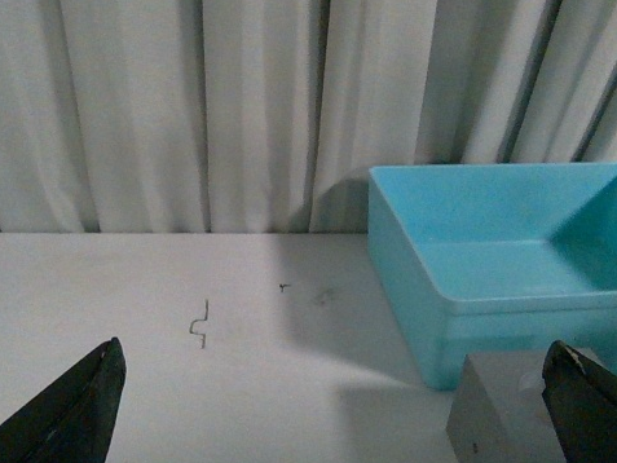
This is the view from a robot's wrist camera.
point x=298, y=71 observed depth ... 527 mm
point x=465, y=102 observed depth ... 581 mm
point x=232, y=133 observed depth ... 554 mm
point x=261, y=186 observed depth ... 599 mm
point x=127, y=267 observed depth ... 561 mm
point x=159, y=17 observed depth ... 489 mm
